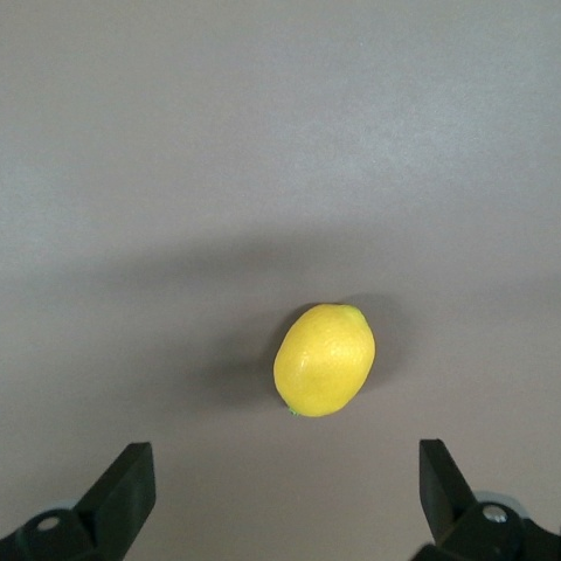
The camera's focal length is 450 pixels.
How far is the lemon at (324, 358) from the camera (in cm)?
31.5
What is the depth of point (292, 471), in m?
0.373
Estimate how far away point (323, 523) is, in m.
0.382
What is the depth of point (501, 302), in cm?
34.3
